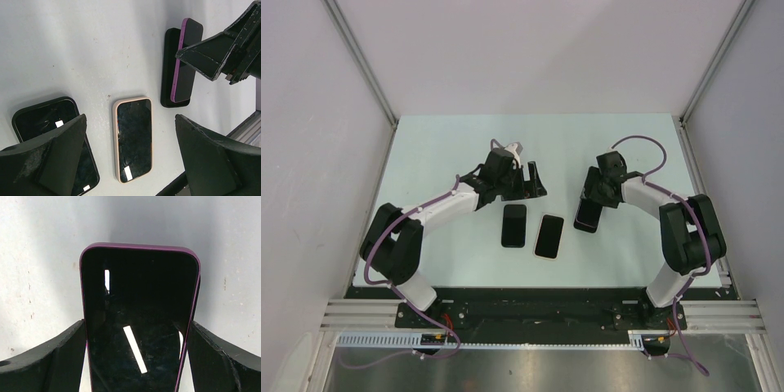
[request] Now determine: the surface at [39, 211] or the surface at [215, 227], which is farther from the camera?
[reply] the surface at [39, 211]
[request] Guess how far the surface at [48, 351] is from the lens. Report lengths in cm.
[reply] 9.1cm
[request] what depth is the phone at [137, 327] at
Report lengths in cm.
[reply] 14.3cm
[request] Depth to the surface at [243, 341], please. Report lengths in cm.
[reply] 15.5cm
